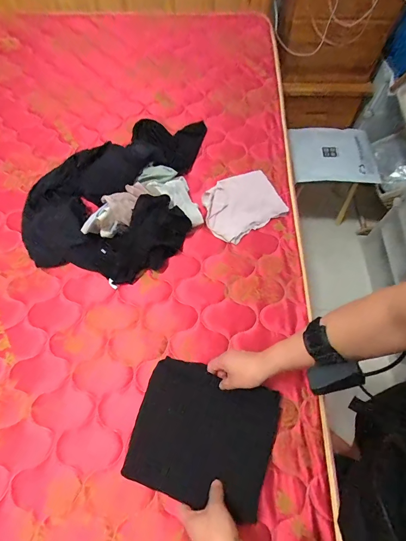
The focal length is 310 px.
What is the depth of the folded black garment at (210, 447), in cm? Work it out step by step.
Endpoints: (136, 416), (269, 461)
Real span ~ 25.1 cm
Apparent span = sqrt((269 - 136)**2 + (461 - 416)**2) = 140 px
Depth = focal length * real span / apparent span = 310 * 25.1 / 140 = 55.6 cm
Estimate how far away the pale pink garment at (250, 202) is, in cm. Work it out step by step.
Endpoints: (206, 226), (273, 186)
Real span ~ 20.1 cm
Apparent span = sqrt((273 - 206)**2 + (226 - 186)**2) = 78 px
Depth = focal length * real span / apparent span = 310 * 20.1 / 78 = 79.9 cm
